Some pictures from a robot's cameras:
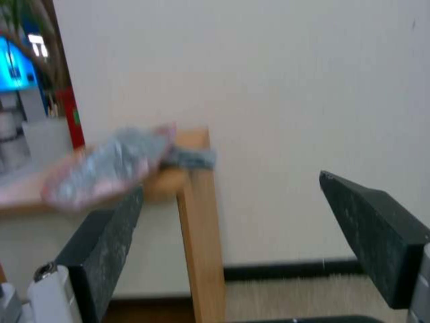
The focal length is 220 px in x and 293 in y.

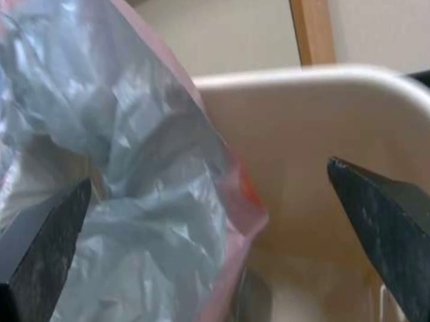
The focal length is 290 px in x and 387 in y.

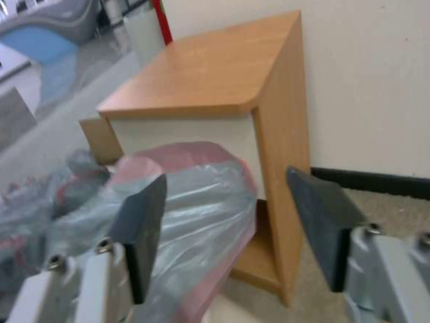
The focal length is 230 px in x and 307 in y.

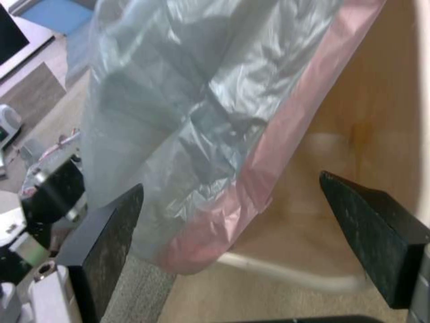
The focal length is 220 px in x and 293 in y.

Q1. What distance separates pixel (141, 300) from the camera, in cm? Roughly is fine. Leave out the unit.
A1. 60

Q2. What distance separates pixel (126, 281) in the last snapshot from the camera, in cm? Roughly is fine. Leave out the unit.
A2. 66

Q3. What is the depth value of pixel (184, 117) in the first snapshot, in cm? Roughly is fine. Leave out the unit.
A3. 69

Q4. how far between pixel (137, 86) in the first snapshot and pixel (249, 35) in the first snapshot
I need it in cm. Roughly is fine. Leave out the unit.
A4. 36

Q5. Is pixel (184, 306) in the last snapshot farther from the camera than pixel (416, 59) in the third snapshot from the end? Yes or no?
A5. No

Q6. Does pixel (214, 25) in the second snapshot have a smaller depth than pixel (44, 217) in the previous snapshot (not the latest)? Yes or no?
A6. Yes

